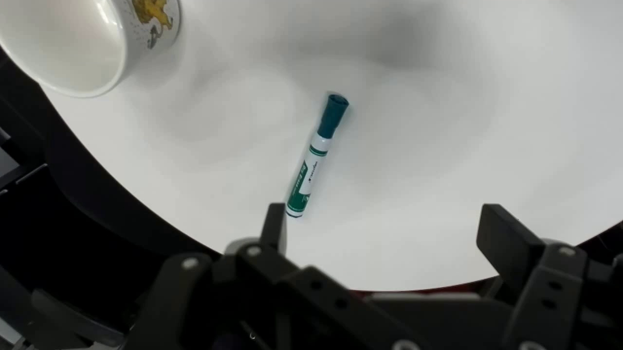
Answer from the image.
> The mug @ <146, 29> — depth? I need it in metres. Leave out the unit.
0.229
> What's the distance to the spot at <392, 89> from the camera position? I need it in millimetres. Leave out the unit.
290
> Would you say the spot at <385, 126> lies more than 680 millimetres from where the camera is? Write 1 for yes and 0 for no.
0
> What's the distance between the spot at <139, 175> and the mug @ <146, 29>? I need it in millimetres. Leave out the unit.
202
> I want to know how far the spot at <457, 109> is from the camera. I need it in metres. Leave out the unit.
0.289
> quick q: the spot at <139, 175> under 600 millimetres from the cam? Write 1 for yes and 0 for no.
1
